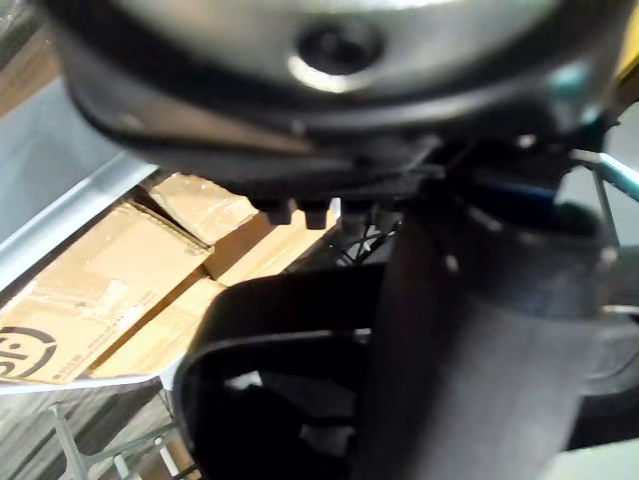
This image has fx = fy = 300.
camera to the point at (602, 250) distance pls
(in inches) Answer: Around 2 inches
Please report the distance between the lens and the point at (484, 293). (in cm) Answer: Around 5 centimeters
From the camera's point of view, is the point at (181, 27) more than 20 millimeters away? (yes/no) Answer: Yes
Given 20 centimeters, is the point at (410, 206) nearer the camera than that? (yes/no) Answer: Yes
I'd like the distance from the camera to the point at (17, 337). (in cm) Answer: Around 32 centimeters
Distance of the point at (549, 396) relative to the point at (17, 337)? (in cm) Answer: Around 47 centimeters
